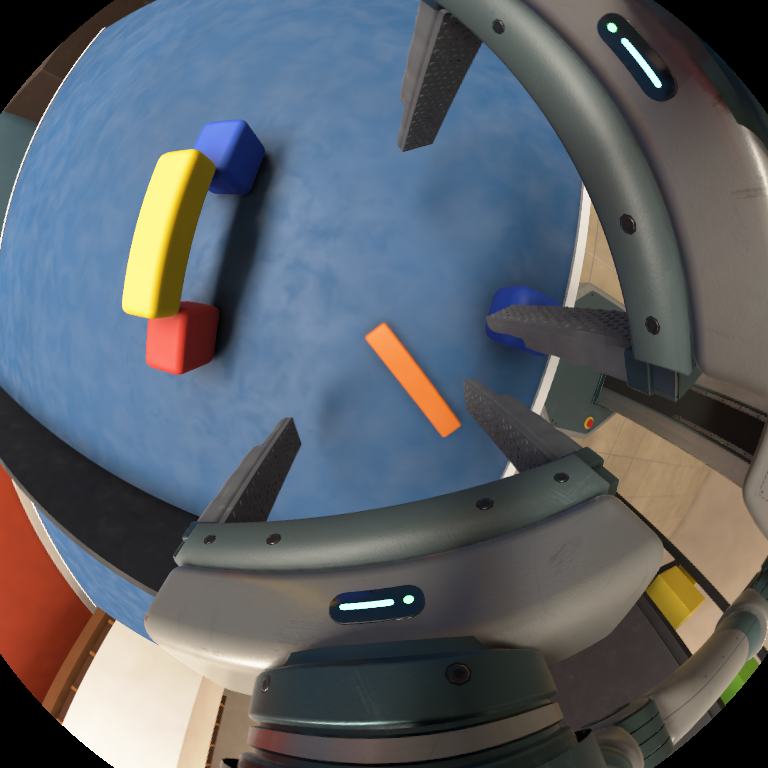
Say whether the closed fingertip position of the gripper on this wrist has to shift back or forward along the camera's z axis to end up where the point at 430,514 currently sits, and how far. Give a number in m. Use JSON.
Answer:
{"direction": "back", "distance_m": 0.139}

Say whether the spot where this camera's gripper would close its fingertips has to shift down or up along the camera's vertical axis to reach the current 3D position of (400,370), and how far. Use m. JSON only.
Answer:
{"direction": "up", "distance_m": 0.034}

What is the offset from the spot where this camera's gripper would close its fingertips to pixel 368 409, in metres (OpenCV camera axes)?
(-0.011, 0.001, 0.049)

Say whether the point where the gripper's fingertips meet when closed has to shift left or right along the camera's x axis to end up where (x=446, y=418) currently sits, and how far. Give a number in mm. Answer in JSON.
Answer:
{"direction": "right", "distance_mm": 61}

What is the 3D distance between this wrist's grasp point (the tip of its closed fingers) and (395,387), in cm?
5.1

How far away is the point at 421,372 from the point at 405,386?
1.8 centimetres

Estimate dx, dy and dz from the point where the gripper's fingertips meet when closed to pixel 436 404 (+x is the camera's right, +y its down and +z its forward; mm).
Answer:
(50, -4, 43)

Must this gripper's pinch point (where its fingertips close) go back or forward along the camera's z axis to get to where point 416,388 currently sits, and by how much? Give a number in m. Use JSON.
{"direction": "forward", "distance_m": 0.038}

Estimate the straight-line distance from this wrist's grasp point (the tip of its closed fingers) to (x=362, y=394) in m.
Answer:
0.050

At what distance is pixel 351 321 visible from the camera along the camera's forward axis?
23.5 cm

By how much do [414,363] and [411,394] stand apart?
28mm

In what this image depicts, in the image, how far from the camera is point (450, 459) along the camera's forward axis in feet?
0.902

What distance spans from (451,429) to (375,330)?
0.115 m

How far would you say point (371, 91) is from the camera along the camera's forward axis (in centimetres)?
17.1

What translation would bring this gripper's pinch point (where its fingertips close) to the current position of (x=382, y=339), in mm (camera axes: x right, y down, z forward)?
(2, -59, 25)

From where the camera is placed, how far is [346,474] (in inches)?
10.78

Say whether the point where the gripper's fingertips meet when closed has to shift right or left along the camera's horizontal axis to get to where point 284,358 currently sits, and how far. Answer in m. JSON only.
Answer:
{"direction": "left", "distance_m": 0.085}

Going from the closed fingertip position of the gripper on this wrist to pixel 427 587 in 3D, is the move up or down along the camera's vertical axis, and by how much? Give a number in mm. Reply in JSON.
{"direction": "down", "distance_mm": 18}

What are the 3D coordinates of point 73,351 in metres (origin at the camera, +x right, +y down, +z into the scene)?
(-0.429, -0.045, 0.218)

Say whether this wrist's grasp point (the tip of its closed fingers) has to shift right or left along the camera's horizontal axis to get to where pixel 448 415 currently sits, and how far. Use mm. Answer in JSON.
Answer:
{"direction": "right", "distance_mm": 62}
